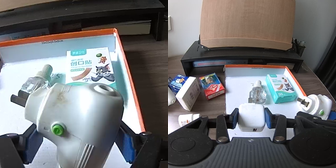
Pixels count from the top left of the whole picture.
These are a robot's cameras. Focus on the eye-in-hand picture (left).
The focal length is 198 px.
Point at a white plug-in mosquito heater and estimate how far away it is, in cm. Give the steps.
Location: (79, 125)
Opposite edges: (37, 130), (118, 130)
Size in pixels = 118 - 37 = 81 px
Actual size ≈ 4.8 cm
Depth = focal length × actual size / size in pixels = 198 × 4.8 / 81 = 11.7 cm
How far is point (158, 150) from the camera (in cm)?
7.6
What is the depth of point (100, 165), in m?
0.113
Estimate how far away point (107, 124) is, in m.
0.106
